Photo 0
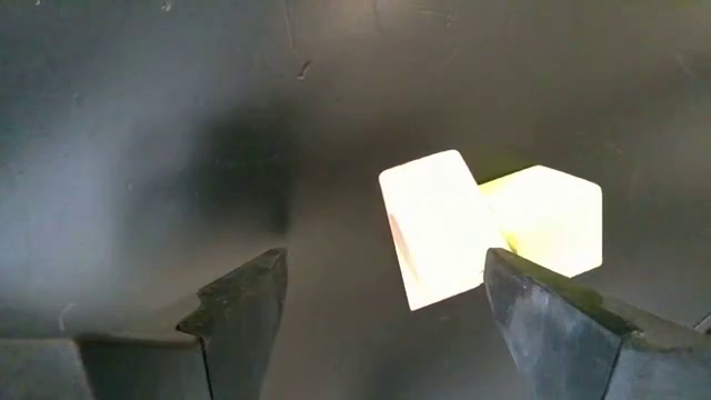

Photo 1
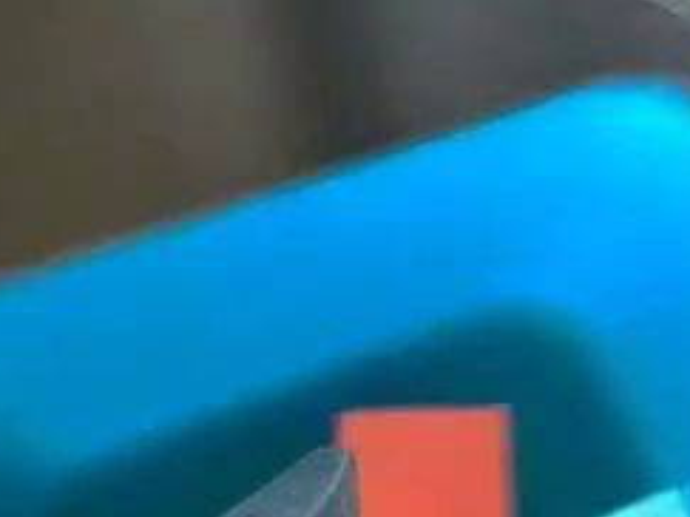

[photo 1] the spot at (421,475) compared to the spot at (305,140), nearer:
spot at (421,475)
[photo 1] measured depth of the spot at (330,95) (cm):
18.5
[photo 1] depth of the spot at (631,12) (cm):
19.1
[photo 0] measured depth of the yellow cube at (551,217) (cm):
10.5
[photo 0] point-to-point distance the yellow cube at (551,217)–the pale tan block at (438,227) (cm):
3.4
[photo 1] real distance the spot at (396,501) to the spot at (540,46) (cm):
10.0
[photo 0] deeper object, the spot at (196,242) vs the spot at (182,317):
spot at (196,242)
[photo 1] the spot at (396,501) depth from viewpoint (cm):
13.8
